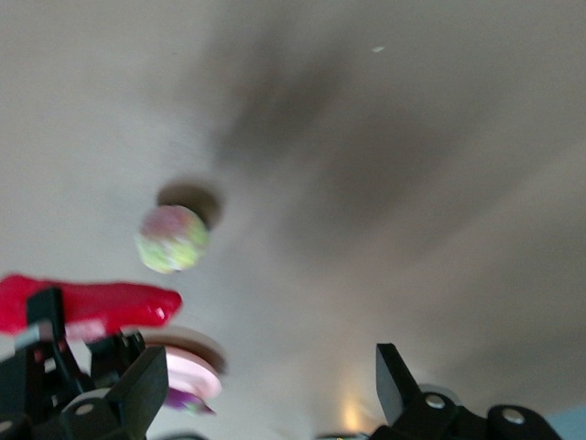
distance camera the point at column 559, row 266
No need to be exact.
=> 0.45 m
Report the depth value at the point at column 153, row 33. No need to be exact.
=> 0.29 m
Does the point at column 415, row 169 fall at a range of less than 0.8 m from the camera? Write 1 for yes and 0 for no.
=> 1
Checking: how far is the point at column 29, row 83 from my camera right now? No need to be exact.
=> 0.33 m
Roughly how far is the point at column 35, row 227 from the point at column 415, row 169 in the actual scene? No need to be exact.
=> 0.47 m
